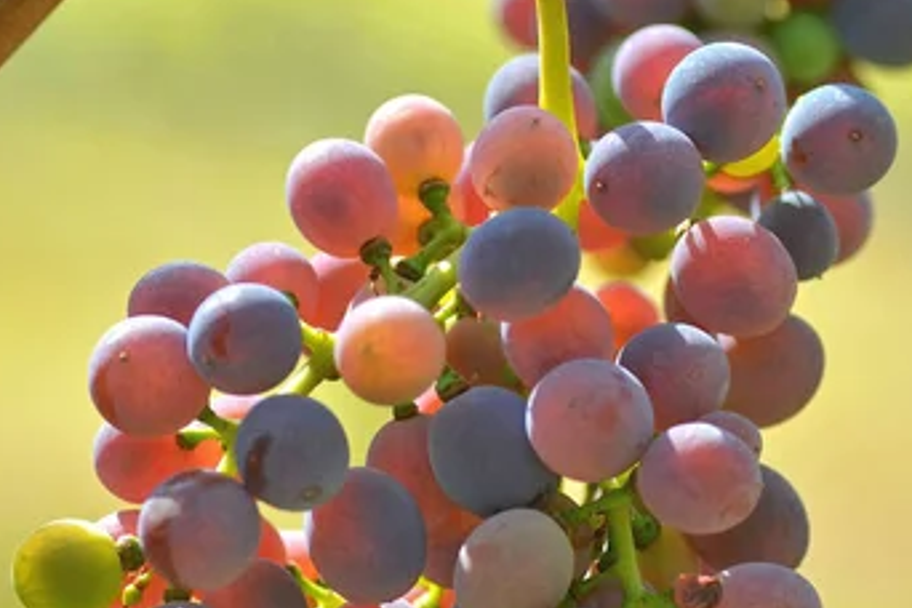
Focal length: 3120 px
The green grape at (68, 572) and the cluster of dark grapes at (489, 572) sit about 0.05 m from each other.
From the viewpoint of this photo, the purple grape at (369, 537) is 0.36 m away.
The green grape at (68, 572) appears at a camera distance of 0.35 m.
